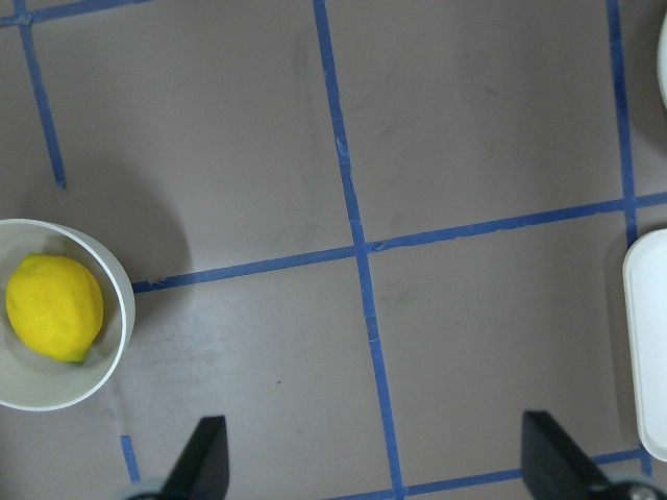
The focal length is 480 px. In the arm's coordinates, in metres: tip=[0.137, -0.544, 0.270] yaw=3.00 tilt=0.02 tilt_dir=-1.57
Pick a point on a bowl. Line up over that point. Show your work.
Bowl: pixel (63, 394)
Going straight down, the gripper lands at: (351, 287)
Gap right in the picture ≈ -0.235 m
Gap up in the picture ≈ -0.073 m
Picture right, in the arm's axes = (cos(yaw), sin(yaw)) = (cos(3.00), sin(3.00)) = (-0.990, 0.141)
Picture up, in the arm's axes = (-sin(yaw), cos(yaw)) = (-0.141, -0.990)
Move = gap right × picture right + gap up × picture up = -0.235 × (-0.990, 0.141) + (-0.073) × (-0.141, -0.990) = (0.243, 0.039) m
New position = tip + move = (0.137, -0.544) + (0.243, 0.039) = (0.380, -0.505) m
Length of the move = √(0.243² + 0.039²) = 0.246 m
Already lined up (within 0.02 m)? 0.246 ≥ 0.02, so no
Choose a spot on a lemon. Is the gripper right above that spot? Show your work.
Lemon: pixel (54, 307)
Going straight down, the gripper lands at: (351, 287)
Gap right in the picture ≈ -0.233 m
Gap up in the picture ≈ -0.001 m
Picture right, in the arm's axes = (cos(yaw), sin(yaw)) = (cos(3.00), sin(3.00)) = (-0.990, 0.141)
Picture up, in the arm's axes = (-sin(yaw), cos(yaw)) = (-0.141, -0.990)
Move = gap right × picture right + gap up × picture up = -0.233 × (-0.990, 0.141) + (-0.001) × (-0.141, -0.990) = (0.231, -0.032) m
New position = tip + move = (0.137, -0.544) + (0.231, -0.032) = (0.368, -0.576) m
Length of the move = √(0.231² + (-0.032)²) = 0.233 m
Lined up (within 0.02 m)? 0.233 ≥ 0.02, so no
